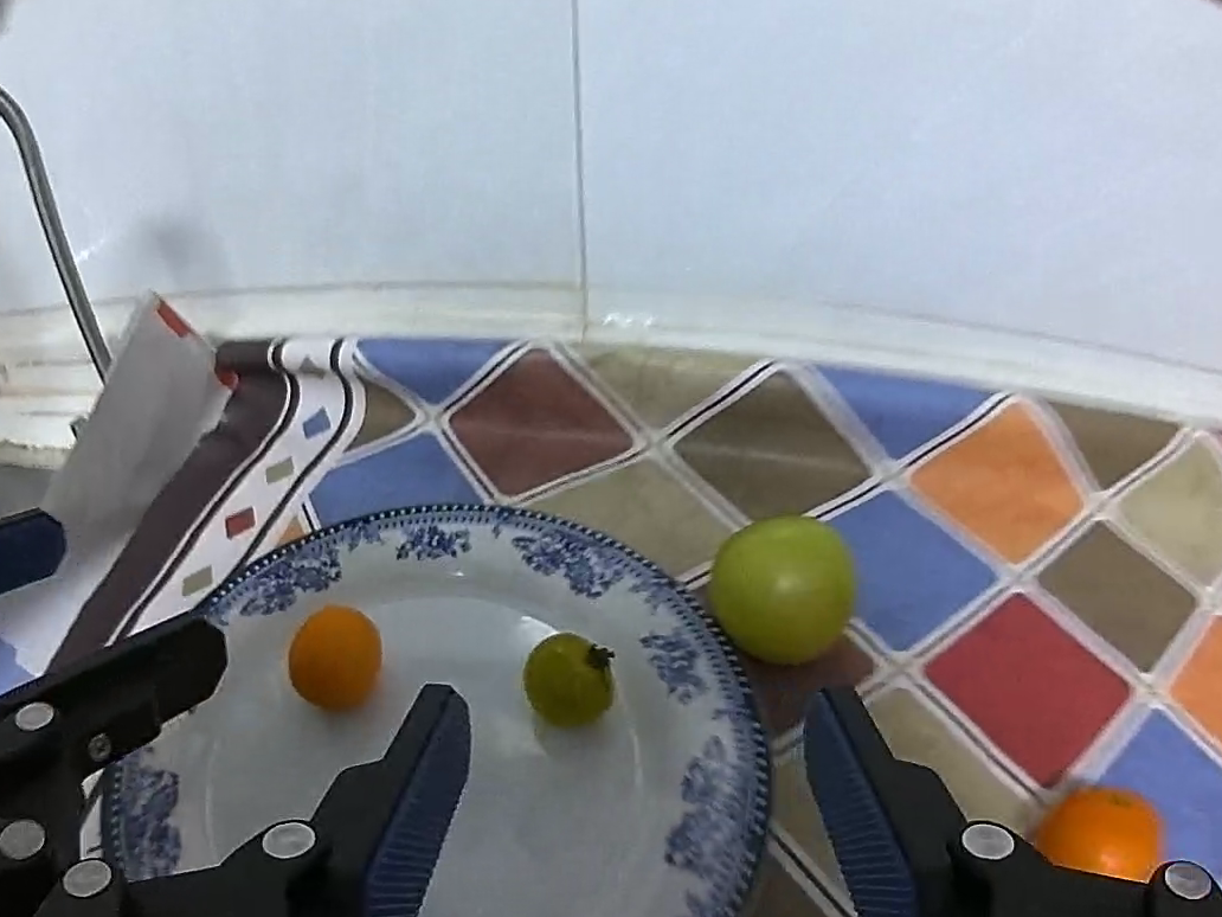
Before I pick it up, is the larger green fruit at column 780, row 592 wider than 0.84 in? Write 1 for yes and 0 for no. 1
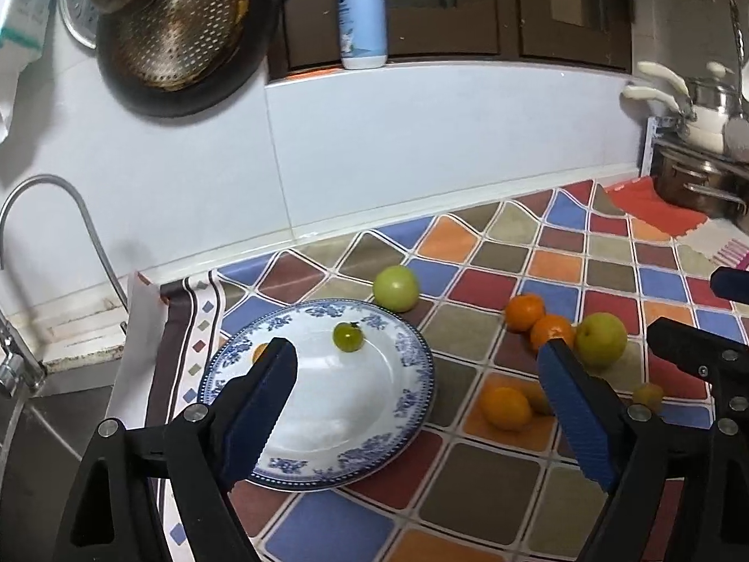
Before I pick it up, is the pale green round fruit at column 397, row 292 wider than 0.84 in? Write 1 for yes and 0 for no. 1
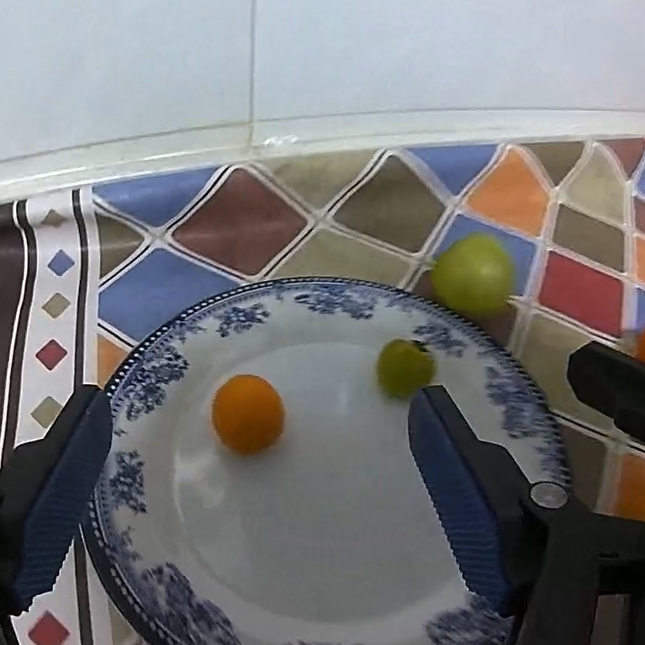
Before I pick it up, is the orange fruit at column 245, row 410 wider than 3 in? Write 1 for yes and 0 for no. 0
